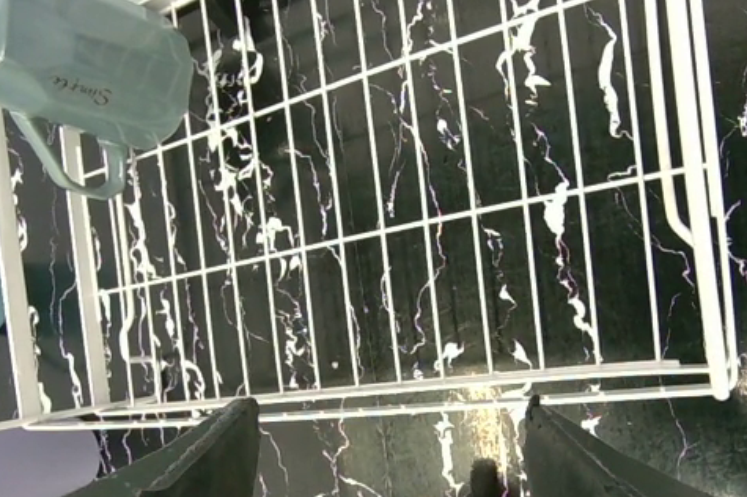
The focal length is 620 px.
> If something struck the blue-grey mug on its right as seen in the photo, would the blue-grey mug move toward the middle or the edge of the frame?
The edge.
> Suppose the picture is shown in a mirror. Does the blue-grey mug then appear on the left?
No.
